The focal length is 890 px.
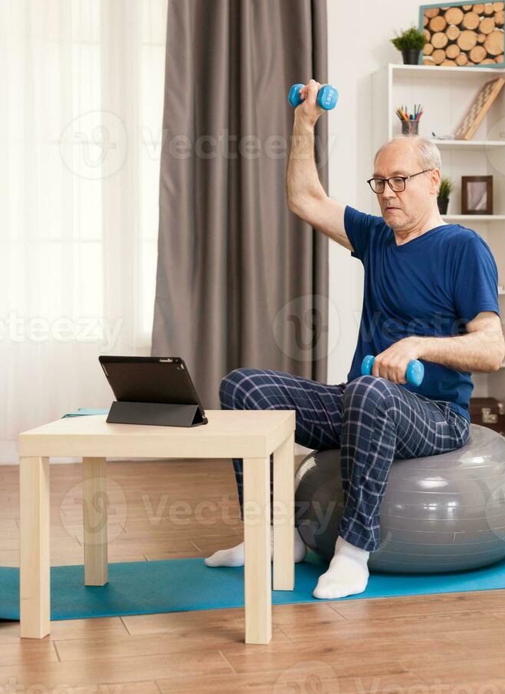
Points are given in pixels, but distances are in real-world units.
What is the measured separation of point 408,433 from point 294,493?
0.28 m

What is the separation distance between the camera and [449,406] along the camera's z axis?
201 cm

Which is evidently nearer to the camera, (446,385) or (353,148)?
(446,385)

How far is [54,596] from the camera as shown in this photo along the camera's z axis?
6.05ft

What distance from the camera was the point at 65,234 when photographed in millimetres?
3582

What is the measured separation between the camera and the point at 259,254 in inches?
144

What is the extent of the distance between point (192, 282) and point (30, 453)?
215cm

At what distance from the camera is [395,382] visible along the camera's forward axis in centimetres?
179

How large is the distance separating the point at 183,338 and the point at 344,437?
186 centimetres

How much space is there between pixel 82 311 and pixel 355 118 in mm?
1431

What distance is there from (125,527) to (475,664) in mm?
1255

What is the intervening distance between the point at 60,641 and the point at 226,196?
2.38 m

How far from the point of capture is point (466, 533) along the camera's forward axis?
1924mm

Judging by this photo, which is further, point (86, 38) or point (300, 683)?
point (86, 38)

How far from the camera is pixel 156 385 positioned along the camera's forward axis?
1664 mm

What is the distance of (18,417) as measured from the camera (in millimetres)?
3564

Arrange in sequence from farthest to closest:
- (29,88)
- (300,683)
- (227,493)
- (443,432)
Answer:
(29,88)
(227,493)
(443,432)
(300,683)

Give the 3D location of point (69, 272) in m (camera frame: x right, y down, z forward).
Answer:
(-0.73, -0.30, 3.59)

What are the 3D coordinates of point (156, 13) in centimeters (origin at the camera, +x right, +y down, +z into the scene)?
(-39, -136, 363)

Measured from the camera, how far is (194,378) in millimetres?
3656

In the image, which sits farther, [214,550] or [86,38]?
[86,38]

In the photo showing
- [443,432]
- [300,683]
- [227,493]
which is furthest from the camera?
[227,493]

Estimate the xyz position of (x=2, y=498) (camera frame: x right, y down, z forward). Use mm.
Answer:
(-806, 489, 2899)
